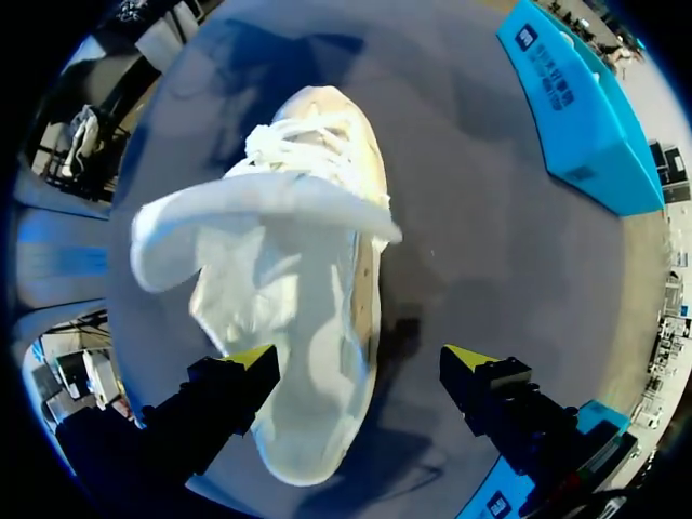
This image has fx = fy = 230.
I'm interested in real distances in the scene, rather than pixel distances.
How far from the spot at x=223, y=147 is the spot at x=237, y=442? Use a full sentence.
The real-world distance between the spot at x=237, y=442 and the spot at x=223, y=147 is approximately 14.0 inches.

Find the depth of the spot at x=481, y=108. Use a full sentence.
The camera is separated from the spot at x=481, y=108 by 8.2 inches.

The spot at x=223, y=147 is how far from the camera? Use a full sentence.
The spot at x=223, y=147 lies at roughly 7.5 inches from the camera.

